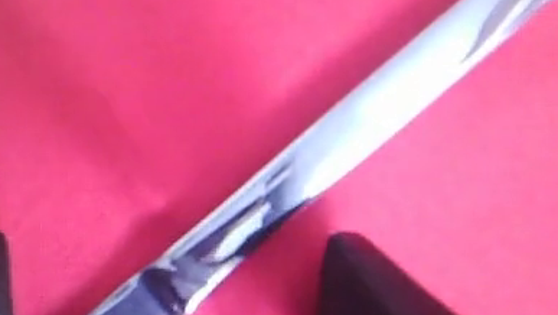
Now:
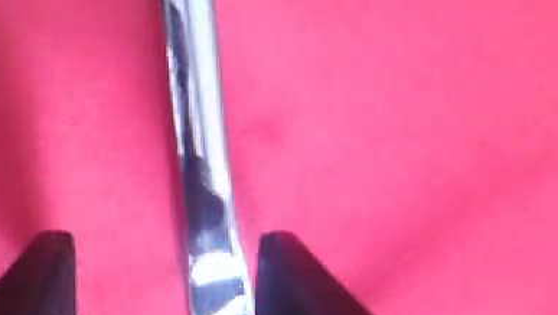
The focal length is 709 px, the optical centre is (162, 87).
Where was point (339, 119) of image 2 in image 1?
hidden
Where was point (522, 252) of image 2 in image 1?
out of view
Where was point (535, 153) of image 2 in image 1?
out of view
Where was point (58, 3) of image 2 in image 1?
[70, 232]
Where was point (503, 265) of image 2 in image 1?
out of view
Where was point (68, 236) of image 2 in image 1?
on the gripper
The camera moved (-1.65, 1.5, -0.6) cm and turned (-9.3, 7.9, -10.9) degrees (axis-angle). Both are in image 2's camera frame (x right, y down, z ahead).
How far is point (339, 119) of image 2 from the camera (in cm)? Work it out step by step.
Same point in image 1: hidden, so can't triangulate
Depth by eye ≈ 13.4 cm
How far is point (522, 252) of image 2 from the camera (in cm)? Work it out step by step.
Same point in image 1: out of view, so can't triangulate
Depth by eye ≈ 14.1 cm
